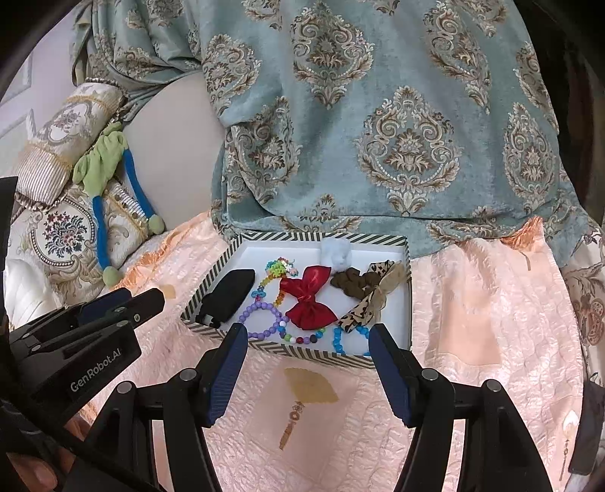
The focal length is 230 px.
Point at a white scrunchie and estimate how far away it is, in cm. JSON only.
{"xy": [337, 252], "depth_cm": 36.0}
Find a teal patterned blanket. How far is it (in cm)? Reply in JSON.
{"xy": [378, 114], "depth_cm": 36.8}
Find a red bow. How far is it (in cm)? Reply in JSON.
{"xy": [308, 299], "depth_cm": 31.9}
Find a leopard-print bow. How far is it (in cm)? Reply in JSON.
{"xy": [373, 299], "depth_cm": 29.2}
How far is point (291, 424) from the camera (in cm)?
21.5
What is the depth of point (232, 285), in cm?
36.1
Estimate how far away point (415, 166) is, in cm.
38.3
